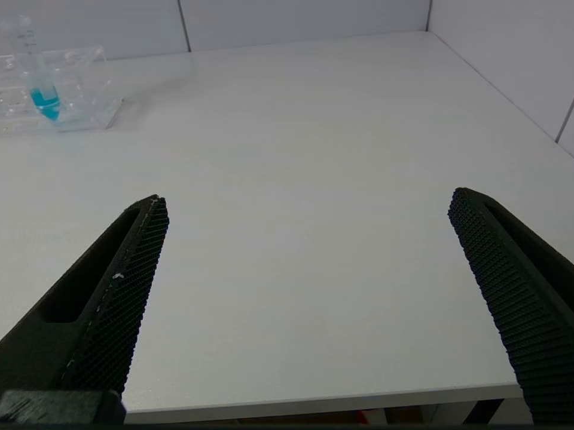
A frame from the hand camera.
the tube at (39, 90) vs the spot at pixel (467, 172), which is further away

The tube at (39, 90)

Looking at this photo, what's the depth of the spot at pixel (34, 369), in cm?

6.3 cm

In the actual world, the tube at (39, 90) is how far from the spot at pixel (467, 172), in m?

0.483 m

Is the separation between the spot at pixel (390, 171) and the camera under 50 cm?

Yes

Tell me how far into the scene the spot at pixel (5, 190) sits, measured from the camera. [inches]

15.8 in

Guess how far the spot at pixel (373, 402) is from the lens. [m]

0.234 m

